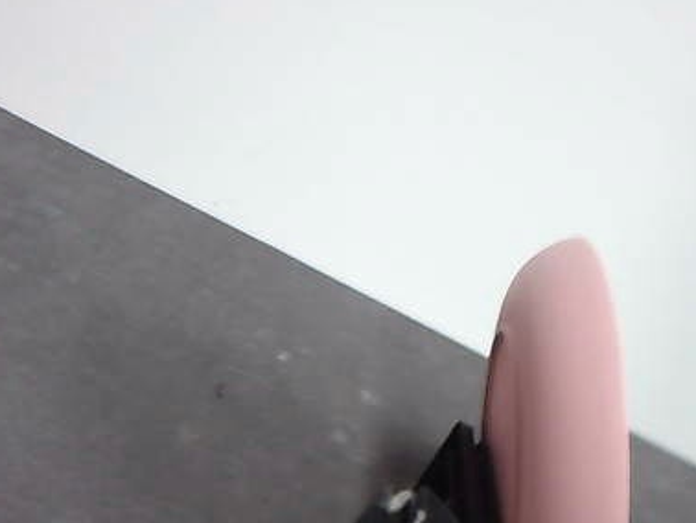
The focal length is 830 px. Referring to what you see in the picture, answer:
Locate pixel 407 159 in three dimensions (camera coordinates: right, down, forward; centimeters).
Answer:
(5.1, -8.7, 72.1)

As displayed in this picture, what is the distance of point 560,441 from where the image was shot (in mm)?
261

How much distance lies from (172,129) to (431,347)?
0.287 metres

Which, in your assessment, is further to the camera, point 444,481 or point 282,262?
point 282,262

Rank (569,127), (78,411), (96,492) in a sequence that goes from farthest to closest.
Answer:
(569,127), (78,411), (96,492)

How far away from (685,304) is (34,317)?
559mm

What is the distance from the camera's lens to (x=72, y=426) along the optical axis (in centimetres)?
38.6

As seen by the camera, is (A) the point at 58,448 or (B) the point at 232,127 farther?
(B) the point at 232,127

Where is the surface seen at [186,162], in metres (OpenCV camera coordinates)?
(-0.137, -0.083, 0.732)

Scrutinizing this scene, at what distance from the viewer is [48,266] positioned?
20.17 inches

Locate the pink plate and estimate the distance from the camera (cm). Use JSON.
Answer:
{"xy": [560, 437], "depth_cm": 26.1}

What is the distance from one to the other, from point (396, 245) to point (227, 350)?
0.258 metres

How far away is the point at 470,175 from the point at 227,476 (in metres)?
0.397

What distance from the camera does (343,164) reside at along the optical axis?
0.725 metres

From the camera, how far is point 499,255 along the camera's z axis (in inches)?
29.23

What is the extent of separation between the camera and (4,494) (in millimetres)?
329

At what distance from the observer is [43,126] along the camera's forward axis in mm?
730

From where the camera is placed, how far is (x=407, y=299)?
759mm
